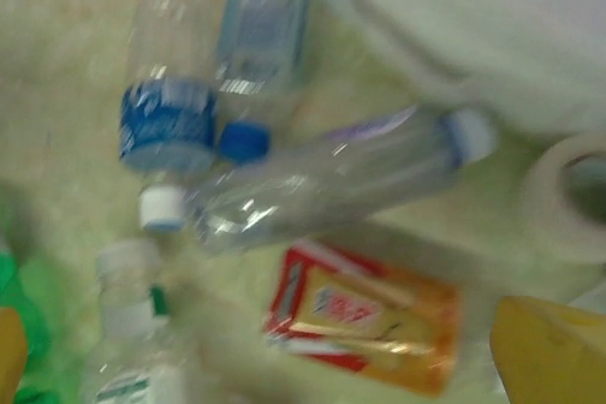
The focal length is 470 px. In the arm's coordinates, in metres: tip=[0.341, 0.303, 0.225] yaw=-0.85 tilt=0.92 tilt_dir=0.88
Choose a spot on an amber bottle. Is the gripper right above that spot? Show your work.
Amber bottle: at (364, 316)
Going straight down, the gripper lands at: (322, 355)
Offset right in the picture ≈ 0.022 m
Offset up in the picture ≈ 0.016 m
Picture right, in the arm's axes = (cos(yaw), sin(yaw)) = (cos(-0.85), sin(-0.85)) = (0.660, -0.751)
Picture up, in the arm's axes = (-sin(yaw), cos(yaw)) = (0.751, 0.660)
Move = offset right × picture right + offset up × picture up = 0.022 × (0.660, -0.751) + 0.016 × (0.751, 0.660) = (0.027, -0.006) m
Target = tip + move = (0.341, 0.303) + (0.027, -0.006) = (0.368, 0.297) m
Distance to move = √(0.027² + (-0.006)²) = 0.028 m
Lined up (within 0.02 m)? 0.028 ≥ 0.02, so no
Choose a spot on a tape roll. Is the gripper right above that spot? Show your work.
Tape roll: at (581, 196)
Going straight down, the gripper lands at: (322, 355)
Offset right in the picture ≈ 0.158 m
Offset up in the picture ≈ 0.084 m
Picture right, in the arm's axes = (cos(yaw), sin(yaw)) = (cos(-0.85), sin(-0.85)) = (0.660, -0.751)
Picture up, in the arm's axes = (-sin(yaw), cos(yaw)) = (0.751, 0.660)
Move = offset right × picture right + offset up × picture up = 0.158 × (0.660, -0.751) + 0.084 × (0.751, 0.660) = (0.167, -0.063) m
Target = tip + move = (0.341, 0.303) + (0.167, -0.063) = (0.508, 0.240) m
Distance to move = √(0.167² + (-0.063)²) = 0.178 m
Lined up (within 0.02 m)? 0.178 ≥ 0.02, so no
